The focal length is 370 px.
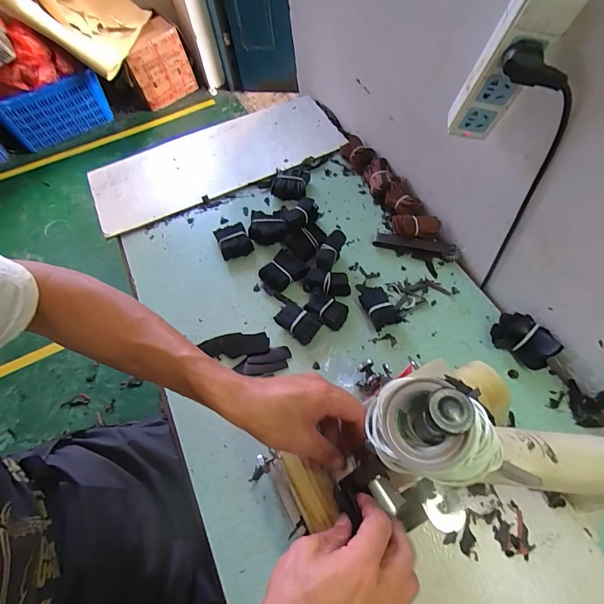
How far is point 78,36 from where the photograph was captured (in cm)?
183.6

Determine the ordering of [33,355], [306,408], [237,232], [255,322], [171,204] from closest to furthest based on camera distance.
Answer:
[306,408]
[255,322]
[237,232]
[171,204]
[33,355]

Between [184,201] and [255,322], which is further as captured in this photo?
[184,201]

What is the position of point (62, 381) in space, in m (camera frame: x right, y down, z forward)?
(-0.906, 0.300, 1.403)

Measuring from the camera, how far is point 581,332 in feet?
1.616

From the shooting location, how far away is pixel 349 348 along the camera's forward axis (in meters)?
0.585

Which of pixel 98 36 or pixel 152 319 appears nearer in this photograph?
pixel 152 319

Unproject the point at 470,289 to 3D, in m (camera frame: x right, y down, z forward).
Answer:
(0.285, -0.021, 0.630)

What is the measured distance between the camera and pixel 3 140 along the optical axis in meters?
1.982

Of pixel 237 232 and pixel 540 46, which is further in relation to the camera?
pixel 237 232

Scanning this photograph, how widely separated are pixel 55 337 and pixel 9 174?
2.314 metres

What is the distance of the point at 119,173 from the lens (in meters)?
0.814

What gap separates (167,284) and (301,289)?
0.795ft

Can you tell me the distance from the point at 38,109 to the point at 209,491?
230.3cm

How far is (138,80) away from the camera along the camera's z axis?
204.8cm

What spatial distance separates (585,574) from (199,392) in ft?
1.194

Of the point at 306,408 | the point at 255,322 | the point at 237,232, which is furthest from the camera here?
the point at 237,232

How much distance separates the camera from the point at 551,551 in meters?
0.324

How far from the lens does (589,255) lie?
0.441m

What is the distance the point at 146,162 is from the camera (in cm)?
81.4

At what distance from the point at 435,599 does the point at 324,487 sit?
124 millimetres

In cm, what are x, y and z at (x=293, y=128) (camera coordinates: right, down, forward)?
(-2.0, -39.8, 85.2)

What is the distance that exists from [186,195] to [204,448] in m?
0.502
